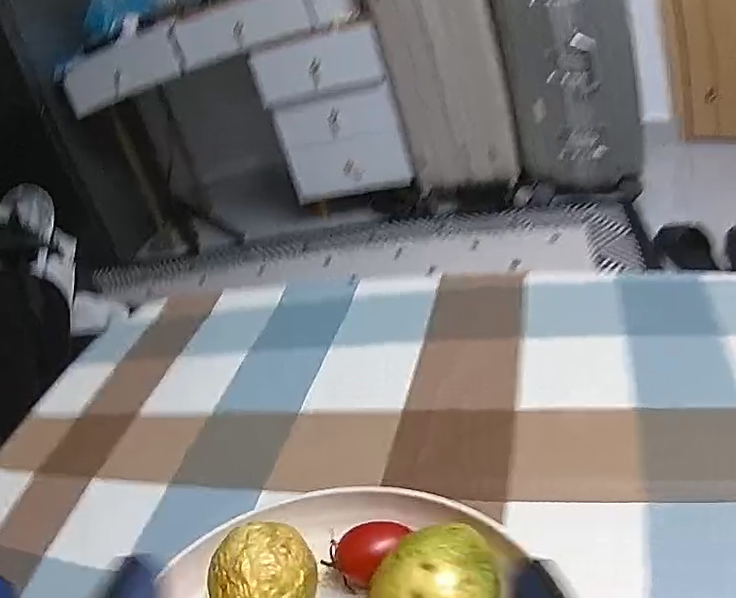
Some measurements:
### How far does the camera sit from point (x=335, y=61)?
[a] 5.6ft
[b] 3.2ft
[a] 5.6ft

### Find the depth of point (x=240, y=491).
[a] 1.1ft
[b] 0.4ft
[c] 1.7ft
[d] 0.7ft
[a] 1.1ft

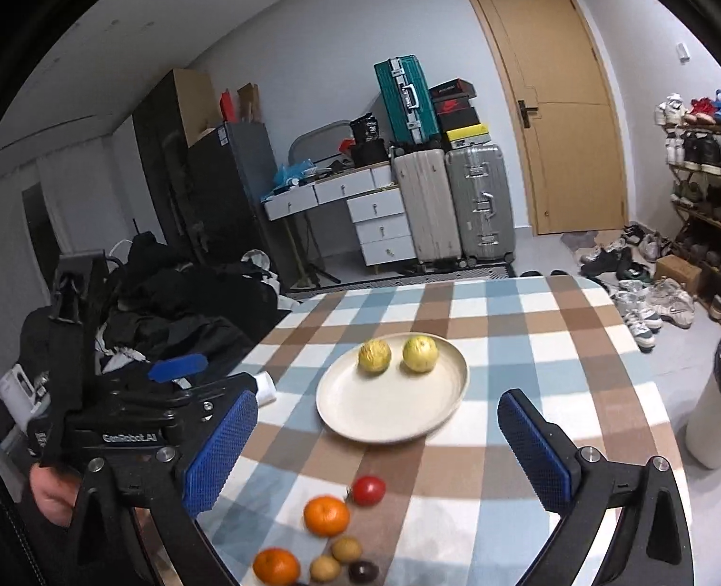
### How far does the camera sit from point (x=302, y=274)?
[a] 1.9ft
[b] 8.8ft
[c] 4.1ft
[b] 8.8ft

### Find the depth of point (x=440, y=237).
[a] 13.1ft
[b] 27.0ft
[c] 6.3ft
[c] 6.3ft

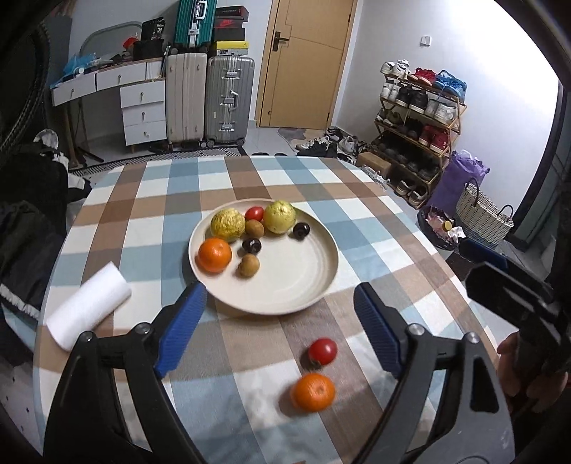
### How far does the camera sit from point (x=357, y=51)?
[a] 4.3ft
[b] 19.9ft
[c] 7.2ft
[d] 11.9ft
[c] 7.2ft

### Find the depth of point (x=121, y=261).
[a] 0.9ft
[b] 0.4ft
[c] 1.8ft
[a] 0.9ft

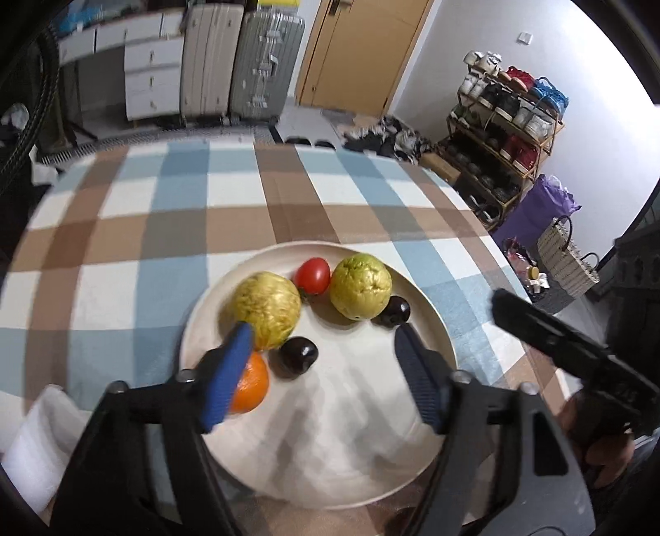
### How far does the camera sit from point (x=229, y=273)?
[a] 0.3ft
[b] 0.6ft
[b] 0.6ft

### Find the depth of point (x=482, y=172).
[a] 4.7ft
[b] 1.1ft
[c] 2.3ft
[a] 4.7ft

